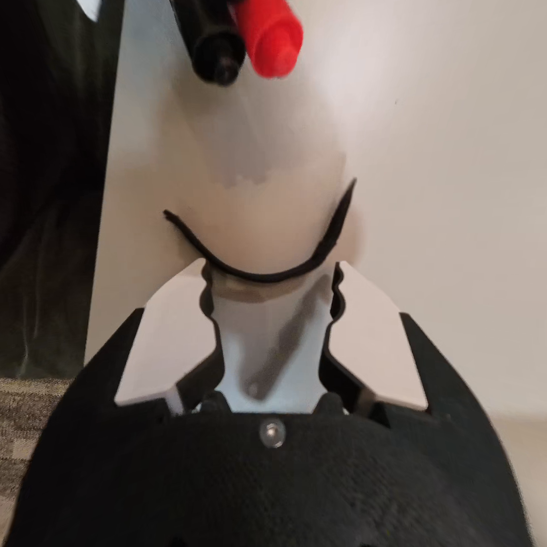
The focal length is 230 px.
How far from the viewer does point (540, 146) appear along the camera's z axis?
161 mm

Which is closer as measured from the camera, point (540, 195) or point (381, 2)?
point (381, 2)

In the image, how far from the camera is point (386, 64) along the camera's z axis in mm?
146

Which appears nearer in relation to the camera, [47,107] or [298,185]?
[298,185]

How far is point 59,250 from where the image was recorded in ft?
0.66

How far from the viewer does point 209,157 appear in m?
0.14

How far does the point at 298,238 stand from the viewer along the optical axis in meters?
0.15

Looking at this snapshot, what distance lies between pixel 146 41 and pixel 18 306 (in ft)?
0.74

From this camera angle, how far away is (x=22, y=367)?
0.700 ft

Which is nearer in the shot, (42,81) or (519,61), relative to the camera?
(519,61)

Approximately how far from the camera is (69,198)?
0.677 ft

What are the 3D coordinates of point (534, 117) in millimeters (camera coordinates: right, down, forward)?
(180, -108, 159)

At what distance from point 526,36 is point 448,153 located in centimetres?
9.3

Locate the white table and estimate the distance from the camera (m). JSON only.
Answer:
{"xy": [429, 177], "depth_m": 0.155}

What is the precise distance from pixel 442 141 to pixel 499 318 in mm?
133

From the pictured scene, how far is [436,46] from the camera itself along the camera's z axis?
14.8 centimetres

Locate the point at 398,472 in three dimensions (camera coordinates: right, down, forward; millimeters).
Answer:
(25, 39, 45)

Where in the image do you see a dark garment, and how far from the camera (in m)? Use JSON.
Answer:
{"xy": [50, 177], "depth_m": 0.192}

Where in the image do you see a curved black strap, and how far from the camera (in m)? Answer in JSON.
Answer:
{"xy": [260, 276], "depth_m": 0.146}

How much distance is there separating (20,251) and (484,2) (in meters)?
0.38
